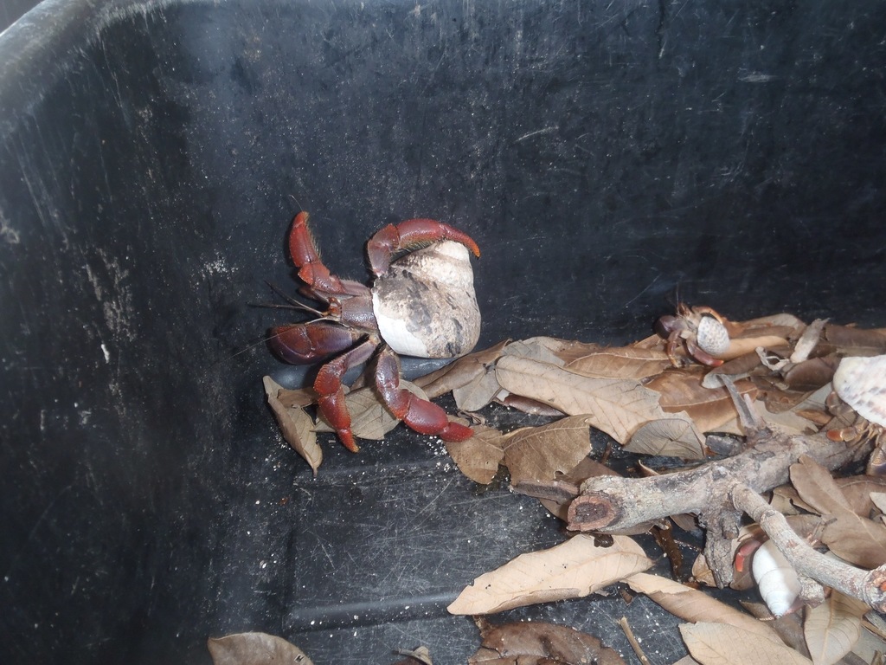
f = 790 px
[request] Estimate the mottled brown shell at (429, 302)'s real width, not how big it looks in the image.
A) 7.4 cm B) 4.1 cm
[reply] B
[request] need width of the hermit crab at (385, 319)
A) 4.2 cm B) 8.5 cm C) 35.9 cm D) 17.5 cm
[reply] B
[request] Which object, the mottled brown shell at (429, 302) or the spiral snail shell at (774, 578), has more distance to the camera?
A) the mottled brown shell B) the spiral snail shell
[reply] A
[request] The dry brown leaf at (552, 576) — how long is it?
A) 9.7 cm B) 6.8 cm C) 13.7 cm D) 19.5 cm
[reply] B
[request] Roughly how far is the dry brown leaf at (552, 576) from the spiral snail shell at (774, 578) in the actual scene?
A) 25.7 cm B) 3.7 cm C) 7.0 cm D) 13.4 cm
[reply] C
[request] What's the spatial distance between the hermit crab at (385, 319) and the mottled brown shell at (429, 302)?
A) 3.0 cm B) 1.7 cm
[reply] B
